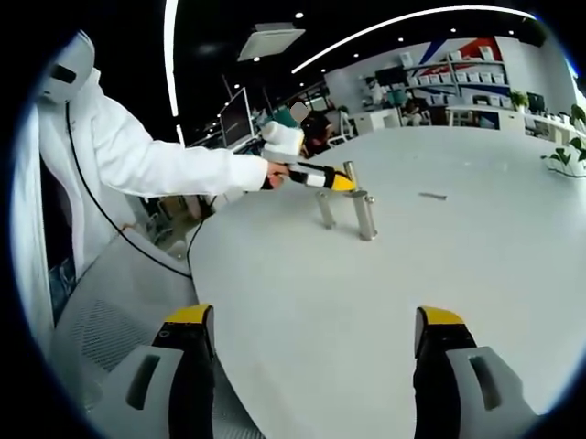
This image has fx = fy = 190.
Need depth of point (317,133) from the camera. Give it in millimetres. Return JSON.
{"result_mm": 2208}
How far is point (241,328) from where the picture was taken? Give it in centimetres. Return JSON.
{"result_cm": 19.1}
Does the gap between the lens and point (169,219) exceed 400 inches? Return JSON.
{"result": false}
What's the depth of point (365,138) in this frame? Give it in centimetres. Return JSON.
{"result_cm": 87.6}
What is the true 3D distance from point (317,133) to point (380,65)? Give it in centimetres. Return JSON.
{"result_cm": 411.8}
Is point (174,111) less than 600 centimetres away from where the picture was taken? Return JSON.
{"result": true}
